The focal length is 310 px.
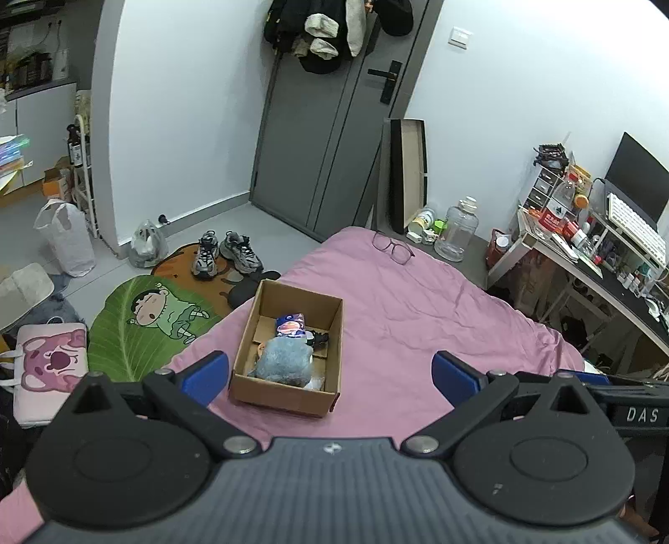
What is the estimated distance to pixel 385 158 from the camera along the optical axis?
0.99 m

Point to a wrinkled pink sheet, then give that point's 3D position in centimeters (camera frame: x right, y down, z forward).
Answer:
[418,318], at (21.0, 9.3, 72.5)

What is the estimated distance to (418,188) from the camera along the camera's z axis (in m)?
1.26

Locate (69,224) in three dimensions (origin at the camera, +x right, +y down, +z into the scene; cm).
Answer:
(-104.2, -22.1, 90.1)

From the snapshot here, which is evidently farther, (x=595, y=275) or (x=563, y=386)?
(x=595, y=275)

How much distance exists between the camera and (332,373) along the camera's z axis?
499 millimetres

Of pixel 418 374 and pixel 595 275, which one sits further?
pixel 595 275

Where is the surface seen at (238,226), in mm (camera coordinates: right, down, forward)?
(-524, -303, 1699)

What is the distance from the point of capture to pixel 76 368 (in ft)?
2.31

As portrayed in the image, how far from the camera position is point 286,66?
1.38m

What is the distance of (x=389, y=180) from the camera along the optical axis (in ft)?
3.43

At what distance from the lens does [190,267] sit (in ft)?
4.36

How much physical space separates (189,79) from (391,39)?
0.91m

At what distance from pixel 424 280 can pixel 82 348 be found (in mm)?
1121

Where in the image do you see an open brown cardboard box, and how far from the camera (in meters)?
(289, 391), 0.423 meters

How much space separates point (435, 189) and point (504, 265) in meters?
0.54

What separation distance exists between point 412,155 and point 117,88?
1.21 meters

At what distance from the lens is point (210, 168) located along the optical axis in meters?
1.49

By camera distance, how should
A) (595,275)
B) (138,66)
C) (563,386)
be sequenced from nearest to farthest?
(563,386) → (595,275) → (138,66)
